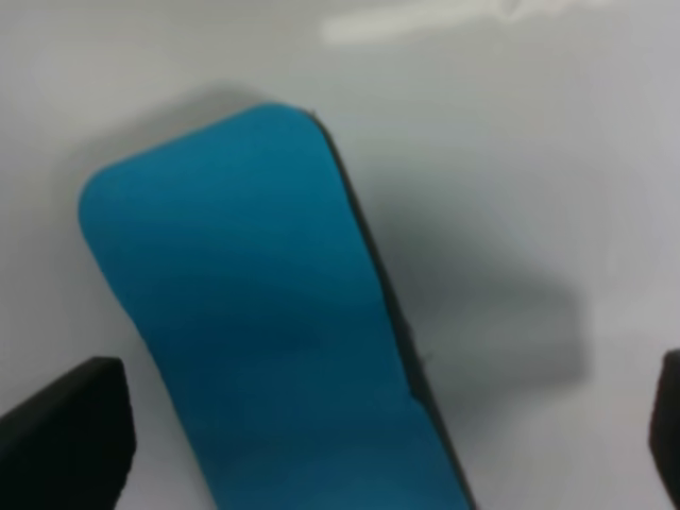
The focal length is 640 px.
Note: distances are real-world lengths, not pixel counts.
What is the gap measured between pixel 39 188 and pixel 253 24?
0.05m

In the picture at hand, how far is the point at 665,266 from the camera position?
0.394ft

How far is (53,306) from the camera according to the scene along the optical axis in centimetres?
12.9

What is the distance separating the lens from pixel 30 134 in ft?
0.41

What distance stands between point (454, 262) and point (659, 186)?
0.04m

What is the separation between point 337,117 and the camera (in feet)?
0.40

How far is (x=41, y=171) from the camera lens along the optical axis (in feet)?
0.41

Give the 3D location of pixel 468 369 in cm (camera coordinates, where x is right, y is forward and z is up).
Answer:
(2.5, 12.5, -2.3)

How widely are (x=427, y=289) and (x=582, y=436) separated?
0.04 metres

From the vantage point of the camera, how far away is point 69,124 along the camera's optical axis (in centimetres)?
12.4

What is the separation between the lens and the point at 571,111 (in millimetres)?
118

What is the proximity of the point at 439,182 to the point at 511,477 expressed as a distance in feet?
0.19

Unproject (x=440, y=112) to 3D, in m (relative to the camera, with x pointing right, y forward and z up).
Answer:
(0.019, 0.119, 0.026)

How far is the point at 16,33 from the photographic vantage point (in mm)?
123
